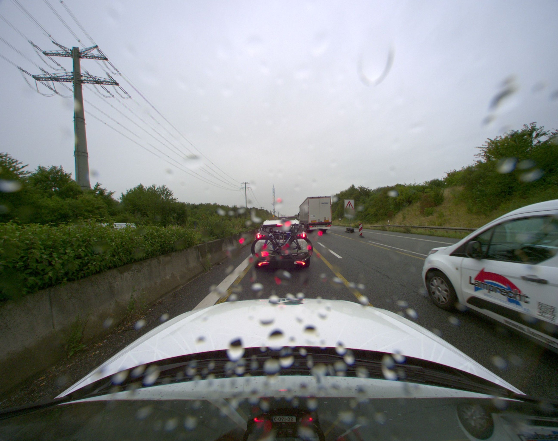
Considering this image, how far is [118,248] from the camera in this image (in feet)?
10.9

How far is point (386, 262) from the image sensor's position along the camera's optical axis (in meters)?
7.20

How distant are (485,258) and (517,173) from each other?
23.4 m

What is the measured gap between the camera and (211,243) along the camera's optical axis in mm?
7547

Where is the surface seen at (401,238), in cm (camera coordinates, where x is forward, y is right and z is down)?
(1572, 893, 144)

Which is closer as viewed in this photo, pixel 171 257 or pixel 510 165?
pixel 171 257

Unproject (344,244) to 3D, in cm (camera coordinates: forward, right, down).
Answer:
(1293, 381, 151)

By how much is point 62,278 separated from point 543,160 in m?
30.8

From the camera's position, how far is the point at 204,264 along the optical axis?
21.2 feet

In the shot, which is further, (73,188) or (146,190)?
(146,190)

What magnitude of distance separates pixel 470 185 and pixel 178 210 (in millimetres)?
50410

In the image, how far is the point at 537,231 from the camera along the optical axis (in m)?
2.28

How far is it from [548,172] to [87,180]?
354ft

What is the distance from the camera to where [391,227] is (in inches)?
1022

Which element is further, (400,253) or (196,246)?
(400,253)

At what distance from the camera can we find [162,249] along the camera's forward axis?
463 cm

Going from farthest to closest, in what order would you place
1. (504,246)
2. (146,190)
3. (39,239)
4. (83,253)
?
(146,190)
(83,253)
(504,246)
(39,239)

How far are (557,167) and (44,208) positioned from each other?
46293 mm

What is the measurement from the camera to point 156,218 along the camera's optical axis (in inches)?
1568

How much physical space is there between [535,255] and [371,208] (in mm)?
42038

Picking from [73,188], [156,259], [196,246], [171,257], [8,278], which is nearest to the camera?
[8,278]

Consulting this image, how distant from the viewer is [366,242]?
13.4m

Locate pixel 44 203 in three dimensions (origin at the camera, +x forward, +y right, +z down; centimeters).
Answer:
(2062, -2360, -153)
